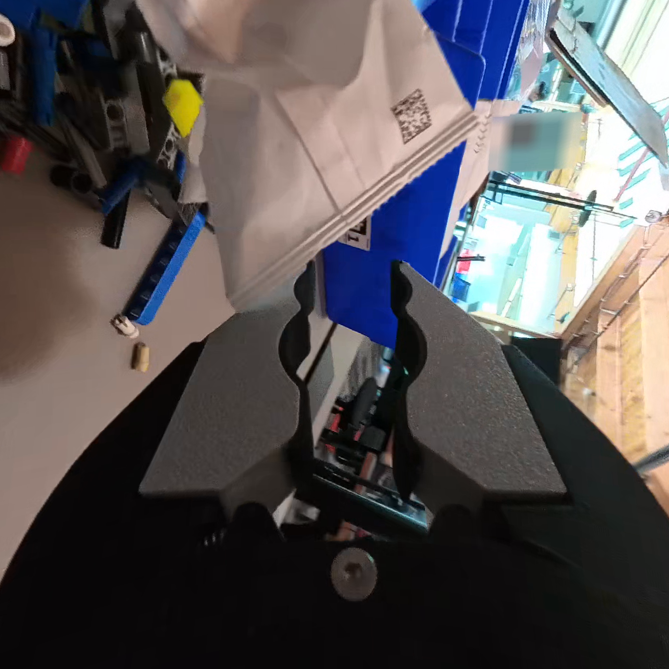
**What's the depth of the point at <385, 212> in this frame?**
Roughly 28.1 centimetres.

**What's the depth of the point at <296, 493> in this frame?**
Roughly 74.1 centimetres.

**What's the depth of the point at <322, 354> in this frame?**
Roughly 45.3 centimetres.

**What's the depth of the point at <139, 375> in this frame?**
Roughly 18.6 centimetres.

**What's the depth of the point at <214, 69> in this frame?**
Roughly 9.1 centimetres.

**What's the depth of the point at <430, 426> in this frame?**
Roughly 7.4 centimetres.

